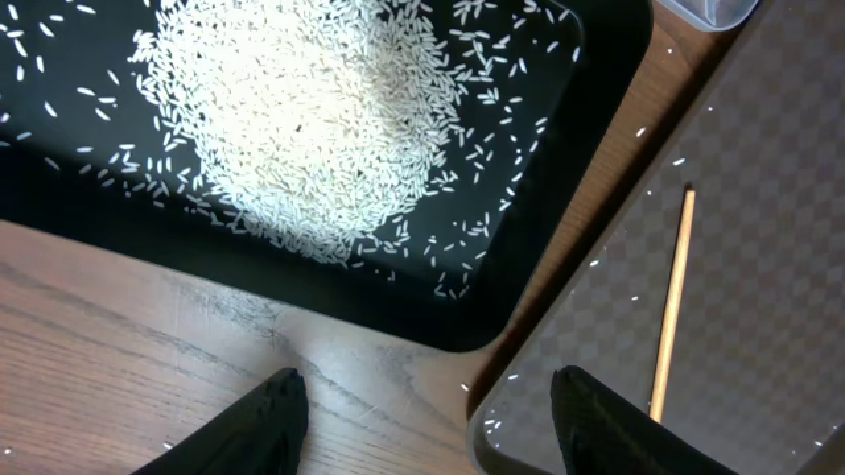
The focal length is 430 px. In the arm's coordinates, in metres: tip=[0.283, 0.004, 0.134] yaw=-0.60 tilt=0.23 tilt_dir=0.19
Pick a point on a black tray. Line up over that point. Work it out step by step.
Black tray: at (57, 202)
Where the gripper would land: (381, 223)
Error right in the picture ~ -0.149 m
Error up in the picture ~ 0.017 m
Picture right, in the arm's axes = (cos(yaw), sin(yaw)) = (cos(-0.60), sin(-0.60)) = (0.825, -0.565)
Picture up, in the arm's axes = (-sin(yaw), cos(yaw)) = (0.565, 0.825)
Move = error right * picture right + error up * picture up = -0.149 * (0.825, -0.565) + 0.017 * (0.565, 0.825) = (-0.113, 0.098) m
Goal = tip + move = (0.283, 0.004) + (-0.113, 0.098) = (0.170, 0.102) m
Distance to move = sqrt((-0.113)**2 + 0.098**2) = 0.150 m
Lined up before moving (within 0.02 m)? 0.150 >= 0.02, so no
